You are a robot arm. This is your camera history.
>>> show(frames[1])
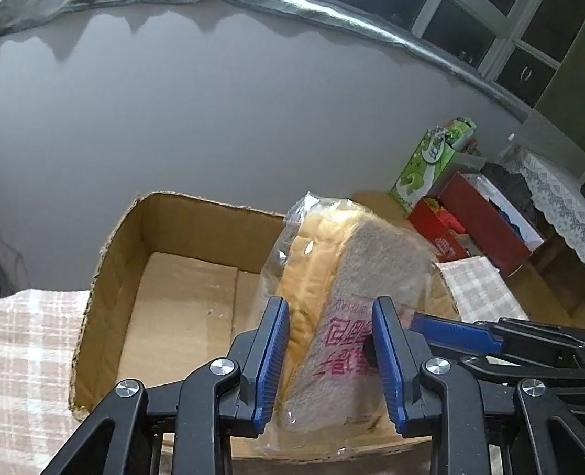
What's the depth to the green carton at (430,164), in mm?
813
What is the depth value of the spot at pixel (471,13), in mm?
1257
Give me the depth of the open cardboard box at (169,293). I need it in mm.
237
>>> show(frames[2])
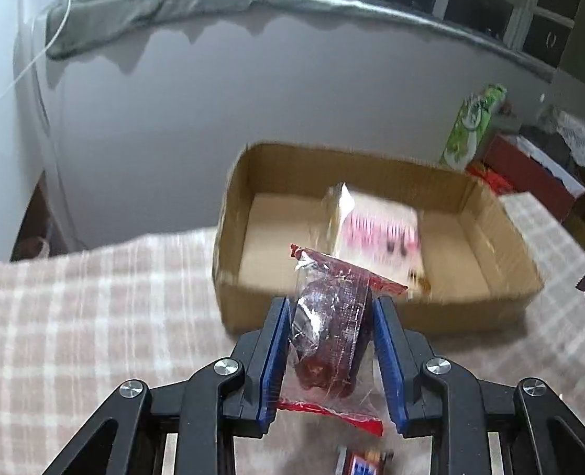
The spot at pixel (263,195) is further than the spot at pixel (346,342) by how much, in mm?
224
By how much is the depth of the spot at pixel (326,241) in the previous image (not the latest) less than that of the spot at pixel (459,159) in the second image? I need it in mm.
751
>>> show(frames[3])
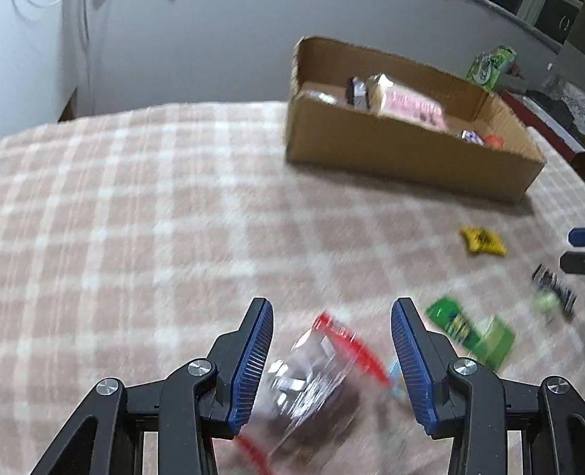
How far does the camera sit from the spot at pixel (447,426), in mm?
62
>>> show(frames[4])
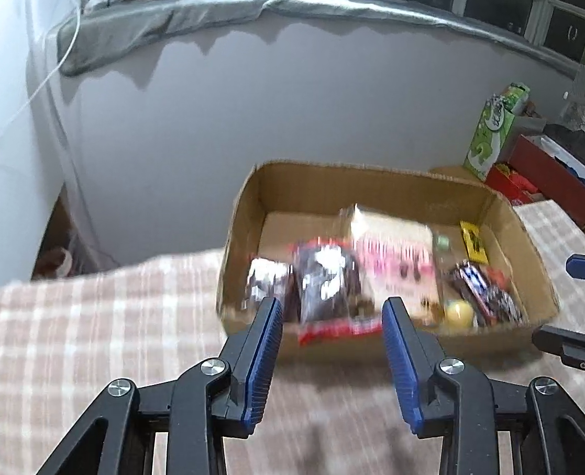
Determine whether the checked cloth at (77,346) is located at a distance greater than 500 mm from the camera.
No
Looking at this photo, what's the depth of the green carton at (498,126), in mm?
730
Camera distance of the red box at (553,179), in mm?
637
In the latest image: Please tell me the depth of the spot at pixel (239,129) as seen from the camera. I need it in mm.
639
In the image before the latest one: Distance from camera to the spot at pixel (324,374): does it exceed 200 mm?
No
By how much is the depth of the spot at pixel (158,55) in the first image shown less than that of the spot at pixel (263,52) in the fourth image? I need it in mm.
100
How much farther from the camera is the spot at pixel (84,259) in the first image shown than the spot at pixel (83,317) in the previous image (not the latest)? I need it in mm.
536
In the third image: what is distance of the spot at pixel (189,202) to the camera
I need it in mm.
219
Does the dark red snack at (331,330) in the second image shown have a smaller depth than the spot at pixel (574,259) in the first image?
Yes
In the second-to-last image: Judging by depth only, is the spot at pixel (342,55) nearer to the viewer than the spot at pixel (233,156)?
No
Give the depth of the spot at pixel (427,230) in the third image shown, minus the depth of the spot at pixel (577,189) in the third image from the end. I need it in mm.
-424
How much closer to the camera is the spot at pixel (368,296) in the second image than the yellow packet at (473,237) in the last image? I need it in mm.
181
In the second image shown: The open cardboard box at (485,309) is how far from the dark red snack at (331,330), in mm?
159
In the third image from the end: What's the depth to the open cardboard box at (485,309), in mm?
204
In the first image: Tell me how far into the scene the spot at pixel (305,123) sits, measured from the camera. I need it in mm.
656
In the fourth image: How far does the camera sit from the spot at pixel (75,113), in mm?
499
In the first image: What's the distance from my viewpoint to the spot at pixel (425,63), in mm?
623
